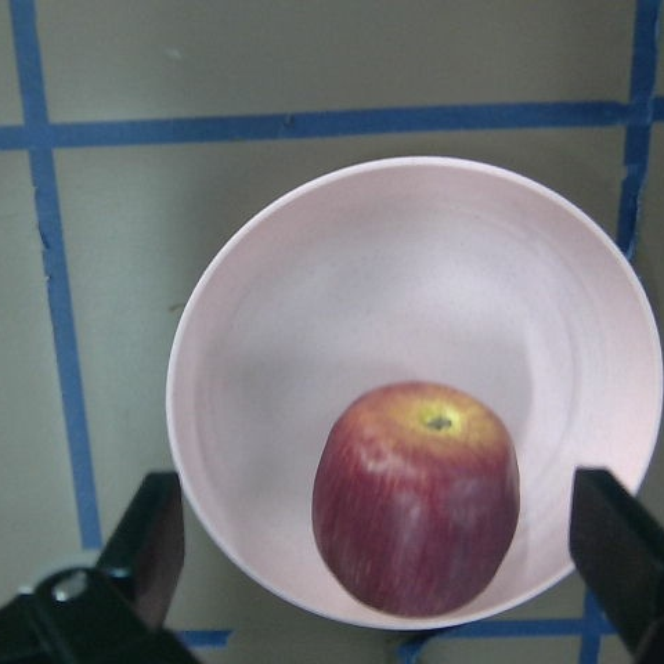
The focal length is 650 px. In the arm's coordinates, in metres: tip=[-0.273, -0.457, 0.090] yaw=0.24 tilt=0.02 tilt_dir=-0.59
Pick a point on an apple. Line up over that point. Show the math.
Apple: at (417, 483)
Going straight down, the gripper lands at: (358, 360)
Error right in the picture ≈ 0.016 m
Error up in the picture ≈ -0.022 m
Picture right, in the arm's axes = (cos(yaw), sin(yaw)) = (cos(0.24), sin(0.24)) = (0.971, 0.238)
Picture up, in the arm's axes = (-sin(yaw), cos(yaw)) = (-0.238, 0.971)
Move = error right × picture right + error up × picture up = 0.016 × (0.971, 0.238) + (-0.022) × (-0.238, 0.971) = (0.021, -0.018) m
Target = tip + move = (-0.273, -0.457) + (0.021, -0.018) = (-0.252, -0.475) m
Distance to move = √(0.021² + (-0.018)²) = 0.028 m
Lined up before moving (within 0.02 m)? 0.028 ≥ 0.02, so no
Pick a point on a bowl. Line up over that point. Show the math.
Bowl: at (447, 270)
Going straight down, the gripper lands at: (358, 360)
Error right in the picture ≈ 0.037 m
Error up in the picture ≈ 0.038 m
Picture right, in the arm's axes = (cos(yaw), sin(yaw)) = (cos(0.24), sin(0.24)) = (0.971, 0.238)
Picture up, in the arm's axes = (-sin(yaw), cos(yaw)) = (-0.238, 0.971)
Move = error right × picture right + error up × picture up = 0.037 × (0.971, 0.238) + 0.038 × (-0.238, 0.971) = (0.027, 0.046) m
Target = tip + move = (-0.273, -0.457) + (0.027, 0.046) = (-0.246, -0.411) m
Distance to move = √(0.027² + 0.046²) = 0.053 m
Lined up before moving (within 0.02 m)? 0.053 ≥ 0.02, so no
